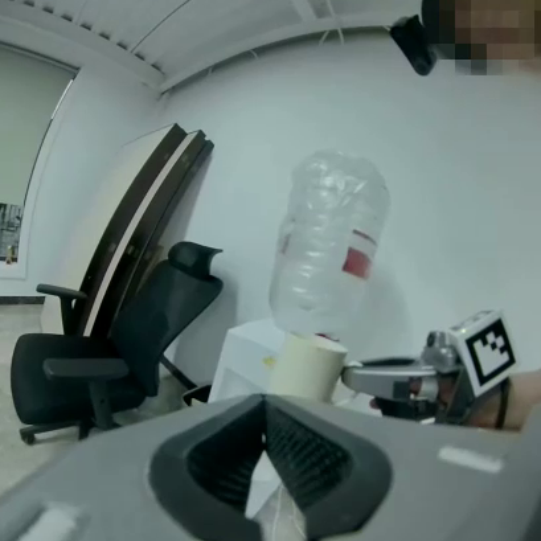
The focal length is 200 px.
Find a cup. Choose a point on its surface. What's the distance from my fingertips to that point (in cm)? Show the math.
Where the fingertips would meet: at (265, 391), depth ~ 11.0 cm
Cup: at (308, 367), depth ~ 21.2 cm
Forward = object depth - fingertip depth = 21.2 - 11.0 = 10.2 cm
Right of the fingertips ~ 5.6 cm
Down from the fingertips ~ 2.2 cm
Straight-line distance = sqrt(forward**2 + right**2 + down**2) = sqrt(10.2**2 + 5.6**2 + 2.2**2) = 11.8 cm
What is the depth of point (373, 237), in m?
0.41
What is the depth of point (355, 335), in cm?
72.5
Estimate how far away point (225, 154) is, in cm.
108.8
